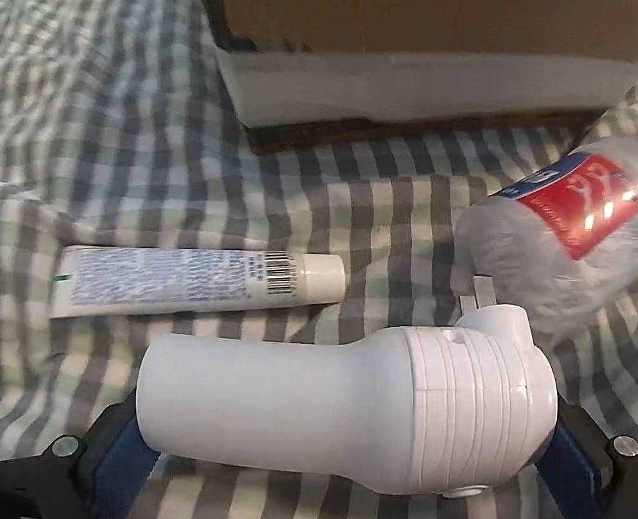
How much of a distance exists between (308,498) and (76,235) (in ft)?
0.435

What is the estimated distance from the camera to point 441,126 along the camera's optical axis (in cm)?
18.1

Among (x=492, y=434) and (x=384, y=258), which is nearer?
(x=492, y=434)

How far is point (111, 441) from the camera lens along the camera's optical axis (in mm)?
73

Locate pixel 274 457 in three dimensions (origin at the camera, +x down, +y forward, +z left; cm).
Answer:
(4.4, 8.0, 1.0)

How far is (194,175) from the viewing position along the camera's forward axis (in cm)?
16.8

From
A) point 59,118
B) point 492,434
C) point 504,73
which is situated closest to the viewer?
point 492,434

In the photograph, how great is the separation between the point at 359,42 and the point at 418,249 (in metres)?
0.088

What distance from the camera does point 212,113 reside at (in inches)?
7.11

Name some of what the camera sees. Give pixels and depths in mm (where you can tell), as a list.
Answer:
- white spray bottle (354,410): 78 mm
- toothpaste tube (194,282): 139 mm
- checked bedspread (9,84)

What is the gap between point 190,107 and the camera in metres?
0.179

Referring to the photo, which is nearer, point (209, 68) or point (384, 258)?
point (384, 258)

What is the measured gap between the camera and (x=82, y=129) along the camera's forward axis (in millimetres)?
160

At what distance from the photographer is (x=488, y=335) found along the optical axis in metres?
0.088

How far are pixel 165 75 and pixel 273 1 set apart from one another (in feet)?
0.371

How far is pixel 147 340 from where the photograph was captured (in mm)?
141

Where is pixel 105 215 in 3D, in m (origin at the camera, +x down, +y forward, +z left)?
(-0.018, 0.150, 0.092)

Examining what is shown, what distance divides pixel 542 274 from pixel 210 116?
0.161 m
